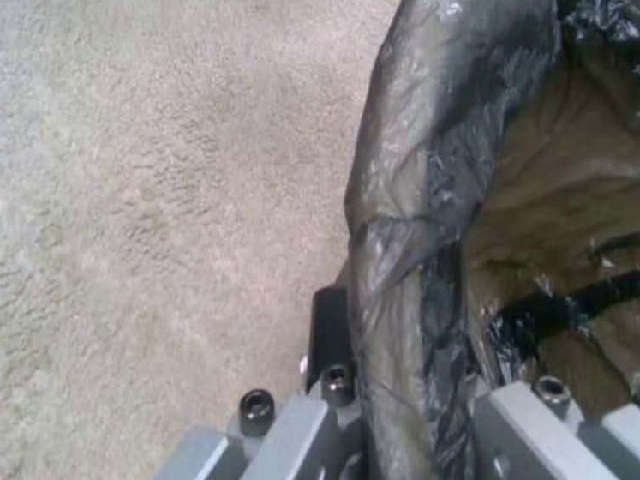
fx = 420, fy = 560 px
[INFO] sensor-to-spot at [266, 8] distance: 39.2 cm.
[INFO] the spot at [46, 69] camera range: 31.7 cm.
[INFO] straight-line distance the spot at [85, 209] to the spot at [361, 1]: 29.4 cm.
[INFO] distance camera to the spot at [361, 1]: 42.7 cm.
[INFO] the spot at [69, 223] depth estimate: 28.9 cm.
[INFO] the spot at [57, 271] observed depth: 27.8 cm.
